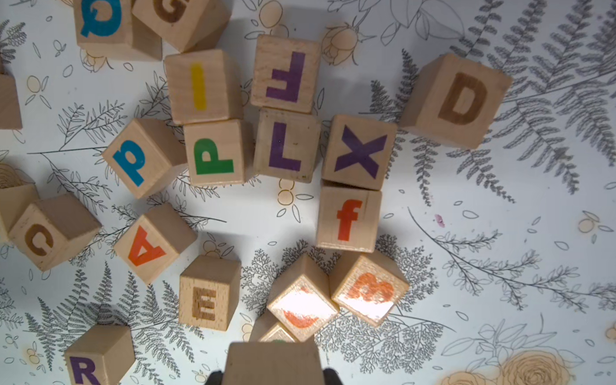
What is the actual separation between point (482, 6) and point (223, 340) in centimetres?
23.2

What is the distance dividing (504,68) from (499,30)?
0.67 inches

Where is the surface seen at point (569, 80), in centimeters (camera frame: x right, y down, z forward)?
(12.6, -5.0, 16.9)

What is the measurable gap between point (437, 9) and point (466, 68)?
0.043 meters

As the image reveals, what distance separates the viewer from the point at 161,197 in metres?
0.179

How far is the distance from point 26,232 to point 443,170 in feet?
0.796

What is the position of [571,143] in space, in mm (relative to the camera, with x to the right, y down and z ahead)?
(133, -22, 174)

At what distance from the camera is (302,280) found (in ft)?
0.510

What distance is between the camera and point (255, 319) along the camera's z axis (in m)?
0.193

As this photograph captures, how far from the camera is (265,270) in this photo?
0.186 m

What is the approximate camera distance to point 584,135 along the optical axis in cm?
17.3

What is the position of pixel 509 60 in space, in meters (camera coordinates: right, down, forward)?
(0.098, -0.060, 0.167)

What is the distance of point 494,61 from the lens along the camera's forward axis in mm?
168

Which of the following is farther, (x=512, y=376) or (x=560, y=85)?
(x=512, y=376)

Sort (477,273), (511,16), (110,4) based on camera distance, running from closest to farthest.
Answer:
(110,4) < (511,16) < (477,273)

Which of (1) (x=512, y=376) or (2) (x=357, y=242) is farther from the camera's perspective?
(1) (x=512, y=376)

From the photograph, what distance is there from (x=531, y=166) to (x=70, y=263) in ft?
0.963

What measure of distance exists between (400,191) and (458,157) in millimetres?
33

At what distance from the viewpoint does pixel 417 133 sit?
6.52 inches

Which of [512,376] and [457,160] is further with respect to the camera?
[512,376]

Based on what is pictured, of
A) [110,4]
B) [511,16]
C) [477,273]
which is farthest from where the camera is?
[477,273]

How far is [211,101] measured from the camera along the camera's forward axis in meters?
0.140

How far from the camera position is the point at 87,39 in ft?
0.447
